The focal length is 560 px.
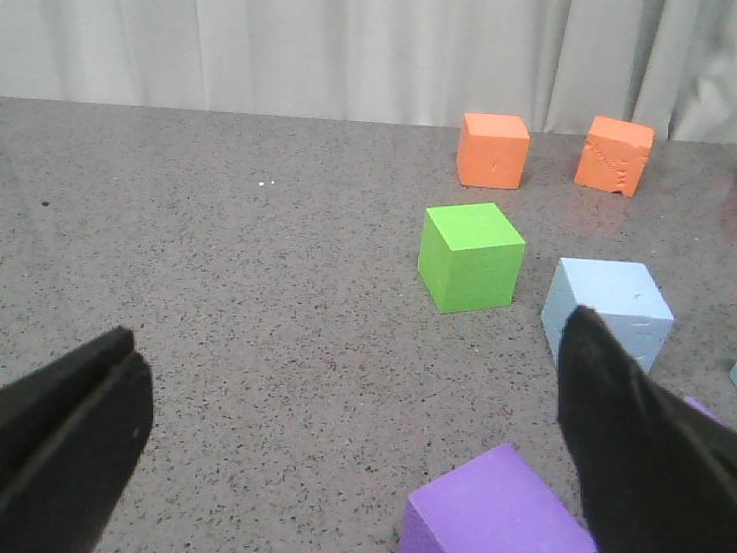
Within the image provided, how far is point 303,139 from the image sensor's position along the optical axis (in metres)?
0.682

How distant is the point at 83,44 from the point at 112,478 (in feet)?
2.453

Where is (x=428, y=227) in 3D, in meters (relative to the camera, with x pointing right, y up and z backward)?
(0.047, 0.019, -0.449)

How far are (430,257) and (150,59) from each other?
1.556 feet

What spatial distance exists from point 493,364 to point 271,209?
0.268m

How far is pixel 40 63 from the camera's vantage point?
2.344ft

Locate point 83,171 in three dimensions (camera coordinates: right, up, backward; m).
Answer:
(-0.297, 0.083, -0.592)

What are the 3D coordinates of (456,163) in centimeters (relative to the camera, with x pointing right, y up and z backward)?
(10.1, 10.2, -65.8)

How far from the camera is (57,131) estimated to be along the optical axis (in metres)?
0.662

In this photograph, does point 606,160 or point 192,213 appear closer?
point 192,213

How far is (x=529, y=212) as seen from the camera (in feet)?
1.888

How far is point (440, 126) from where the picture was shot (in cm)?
74.1

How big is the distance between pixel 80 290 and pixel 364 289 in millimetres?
221

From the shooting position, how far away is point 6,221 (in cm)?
51.2

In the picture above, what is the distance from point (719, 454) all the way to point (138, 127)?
2.343 feet

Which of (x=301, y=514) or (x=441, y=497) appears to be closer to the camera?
(x=441, y=497)

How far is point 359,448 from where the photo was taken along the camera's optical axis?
1.120 ft

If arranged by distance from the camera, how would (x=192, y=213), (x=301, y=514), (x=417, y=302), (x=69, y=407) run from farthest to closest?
(x=192, y=213) > (x=417, y=302) > (x=301, y=514) > (x=69, y=407)

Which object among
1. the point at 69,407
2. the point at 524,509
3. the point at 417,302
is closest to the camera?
the point at 69,407

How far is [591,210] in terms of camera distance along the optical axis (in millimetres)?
584

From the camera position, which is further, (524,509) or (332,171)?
(332,171)

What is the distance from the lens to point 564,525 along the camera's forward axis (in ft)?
0.813

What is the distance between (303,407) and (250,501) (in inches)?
2.67
